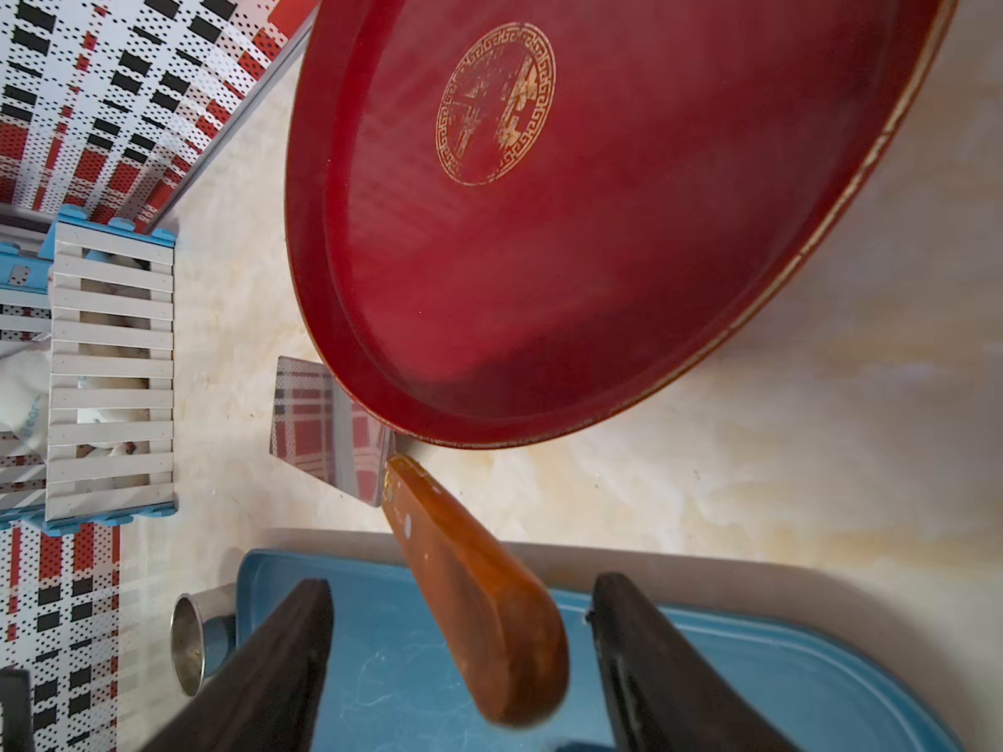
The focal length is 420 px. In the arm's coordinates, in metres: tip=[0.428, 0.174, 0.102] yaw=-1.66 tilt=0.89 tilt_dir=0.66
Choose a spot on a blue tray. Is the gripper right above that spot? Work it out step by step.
Blue tray: at (396, 703)
Where the gripper would land: (459, 609)
Gap right in the picture ≈ -0.112 m
Gap up in the picture ≈ -0.093 m
Picture right, in the arm's axes = (cos(yaw), sin(yaw)) = (cos(-1.66), sin(-1.66)) = (-0.089, -0.996)
Picture up, in the arm's axes = (-sin(yaw), cos(yaw)) = (0.996, -0.089)
Move = gap right × picture right + gap up × picture up = -0.112 × (-0.089, -0.996) + (-0.093) × (0.996, -0.089) = (-0.083, 0.120) m
Target = tip + move = (0.428, 0.174) + (-0.083, 0.120) = (0.345, 0.294) m
Distance to move = √((-0.083)² + 0.120²) = 0.146 m
Lined up (within 0.02 m)? 0.146 ≥ 0.02, so no
